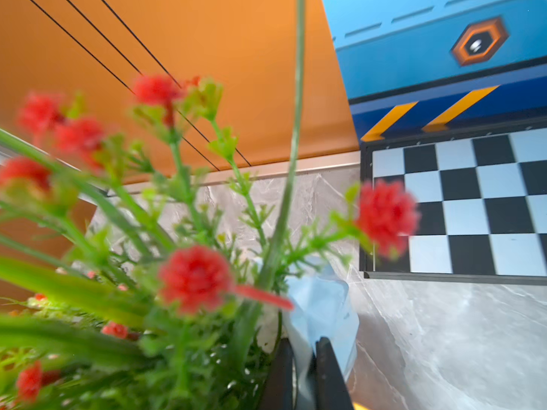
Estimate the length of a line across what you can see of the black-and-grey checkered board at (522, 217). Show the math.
Physical span ≈ 14.2 cm
Edge pixels: (522, 131), (522, 275)
Span in the image = 275 − 131 = 144 px
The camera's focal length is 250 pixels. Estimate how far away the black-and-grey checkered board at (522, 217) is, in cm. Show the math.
Depth = focal length × physical span / span in the image = 250 × 14.2 / 144 = 24.7 cm
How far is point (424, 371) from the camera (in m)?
0.246
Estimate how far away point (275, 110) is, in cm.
34.6
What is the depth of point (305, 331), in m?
0.090
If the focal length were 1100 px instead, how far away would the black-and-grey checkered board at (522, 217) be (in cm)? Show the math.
Depth = focal length × physical span / span in the image = 1100 × 14.2 / 144 = 108.5 cm
